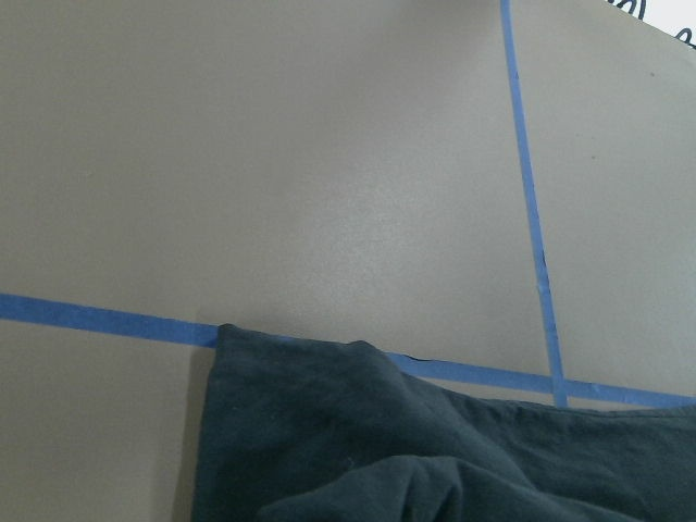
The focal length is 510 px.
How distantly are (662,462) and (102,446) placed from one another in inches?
11.62

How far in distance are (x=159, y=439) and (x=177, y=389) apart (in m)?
0.020

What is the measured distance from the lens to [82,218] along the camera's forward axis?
0.220 meters

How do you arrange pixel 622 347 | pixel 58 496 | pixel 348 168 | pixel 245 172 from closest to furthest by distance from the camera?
pixel 58 496 < pixel 245 172 < pixel 348 168 < pixel 622 347

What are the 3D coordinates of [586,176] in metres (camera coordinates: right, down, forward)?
(0.182, -0.067, 0.387)

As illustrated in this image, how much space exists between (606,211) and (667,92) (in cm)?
20.7

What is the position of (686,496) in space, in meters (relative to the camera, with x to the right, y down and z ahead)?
(0.191, 0.132, 0.284)

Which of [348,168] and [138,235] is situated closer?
[138,235]

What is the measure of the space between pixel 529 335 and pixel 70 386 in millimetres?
242

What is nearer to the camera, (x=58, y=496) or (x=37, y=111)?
(x=58, y=496)

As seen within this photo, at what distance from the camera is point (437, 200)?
31.3 cm

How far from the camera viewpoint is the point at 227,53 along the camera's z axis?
0.286 meters

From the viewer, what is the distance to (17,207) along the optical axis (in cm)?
21.1

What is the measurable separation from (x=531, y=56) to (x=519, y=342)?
25.1cm

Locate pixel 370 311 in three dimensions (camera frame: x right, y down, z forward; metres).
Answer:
(0.011, 0.025, 0.263)

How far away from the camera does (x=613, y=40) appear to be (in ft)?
1.593

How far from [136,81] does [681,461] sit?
370mm

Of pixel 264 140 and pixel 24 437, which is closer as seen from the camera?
pixel 24 437

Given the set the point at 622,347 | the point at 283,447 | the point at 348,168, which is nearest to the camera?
the point at 283,447

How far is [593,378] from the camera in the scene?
12.31 inches

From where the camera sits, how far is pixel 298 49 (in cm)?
31.0

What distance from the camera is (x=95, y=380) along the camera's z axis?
200 millimetres

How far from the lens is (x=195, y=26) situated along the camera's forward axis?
0.930 ft
